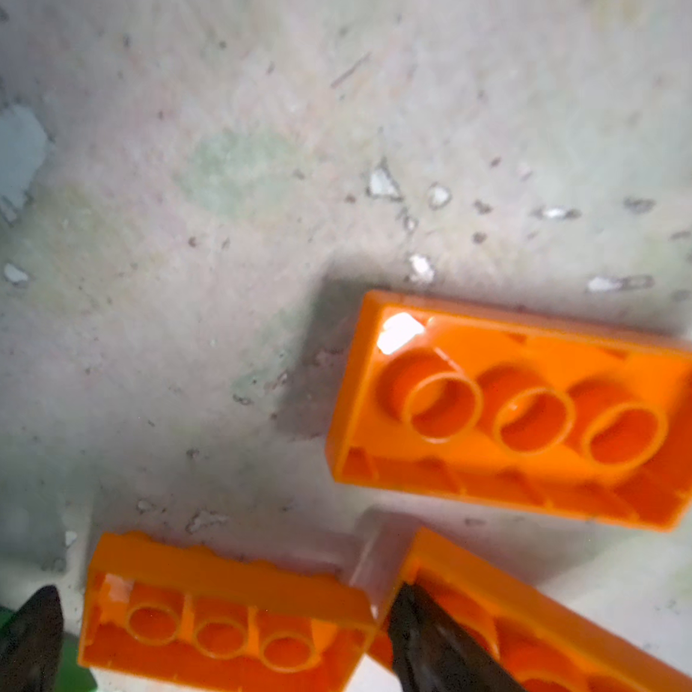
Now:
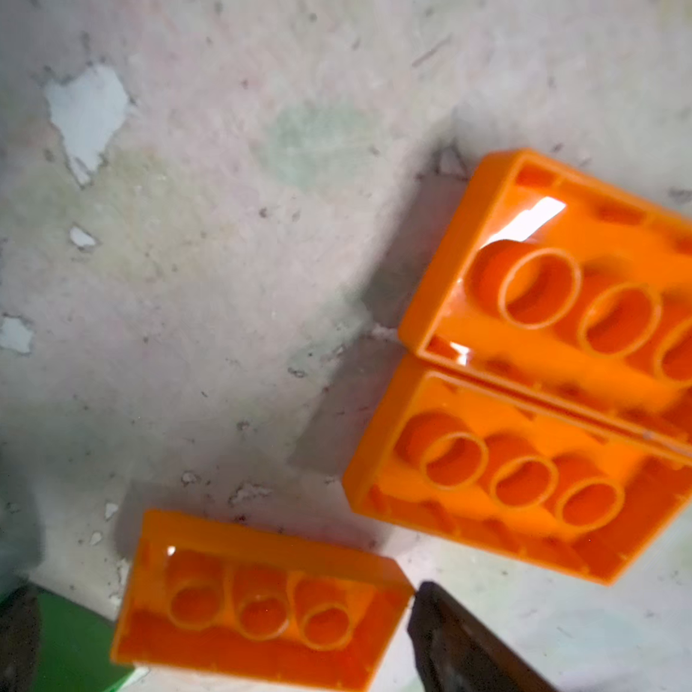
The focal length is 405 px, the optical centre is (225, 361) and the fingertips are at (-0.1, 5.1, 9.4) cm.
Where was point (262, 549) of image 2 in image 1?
[217, 578]
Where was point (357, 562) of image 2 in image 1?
[319, 598]
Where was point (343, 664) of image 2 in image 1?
[307, 685]
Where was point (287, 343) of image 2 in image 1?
[229, 371]
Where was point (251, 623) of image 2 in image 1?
[210, 642]
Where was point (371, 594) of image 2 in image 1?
[334, 628]
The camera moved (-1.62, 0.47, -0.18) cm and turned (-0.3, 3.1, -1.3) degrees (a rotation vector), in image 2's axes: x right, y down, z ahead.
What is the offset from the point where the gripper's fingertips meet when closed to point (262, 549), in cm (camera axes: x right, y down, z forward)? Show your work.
Match in image 1: (217, 578)
Lens distortion: small
Corrected for the turn = (217, 578) rotated by (0.3, -3.1, 1.3) degrees = (190, 575)
Disparity in x = 190 - 262 = -72 px
Pixels from centre = 190 - 225 = -35 px
Depth = (focal length × move right - pixels from centre × move ahead) / disparity = (405 × (-1.62) - (-35) × (-0.18)) / (-72) = (-656.1 - 6.3) / (-72) = -662.4 / (-72) = 9.2 cm
Right of the camera ≈ 0.8 cm
Down from the camera ≈ 4.0 cm
Offset = (right, down, depth) - fingertips = (0.8, 4.0, 9.2) - (-0.1, 5.1, 9.4) = (0.9, -1.1, -0.2) cm
Would closing now pinch that exact spot? maybe
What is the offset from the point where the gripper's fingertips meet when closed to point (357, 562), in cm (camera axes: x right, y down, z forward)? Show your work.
Match in image 1: (319, 598)
Lens distortion: small
Corrected for the turn = (319, 598) rotated by (0.3, -3.1, 1.3) degrees = (291, 594)
Disparity in x = 291 - 357 = -66 px
Pixels from centre = 291 - 225 = 66 px
Depth = (focal length × move right - pixels from centre × move ahead) / disparity = (405 × (-1.62) - 66 × (-0.18)) / (-66) = (-656.1 - (-11.88)) / (-66) = -644.22 / (-66) = 9.8 cm
Right of the camera ≈ 3.2 cm
Down from the camera ≈ 4.5 cm
Offset = (right, down, depth) - fingertips = (3.2, 4.5, 9.8) - (-0.1, 5.1, 9.4) = (3.3, -0.6, 0.4) cm
Would closing now pinch that exact spot? maybe
